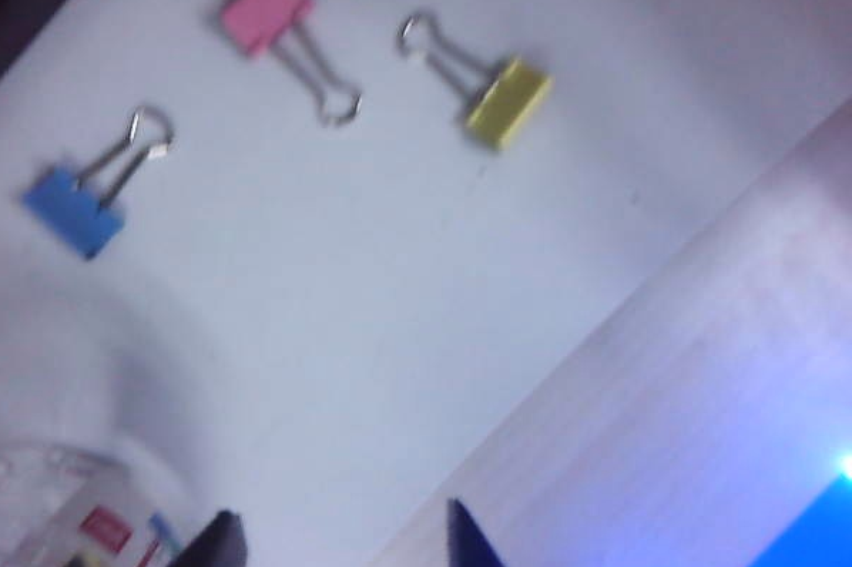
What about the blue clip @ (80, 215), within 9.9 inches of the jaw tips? yes
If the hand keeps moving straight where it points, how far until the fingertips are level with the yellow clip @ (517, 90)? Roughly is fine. about 6 inches
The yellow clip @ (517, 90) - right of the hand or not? yes
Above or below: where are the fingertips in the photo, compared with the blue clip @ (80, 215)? below
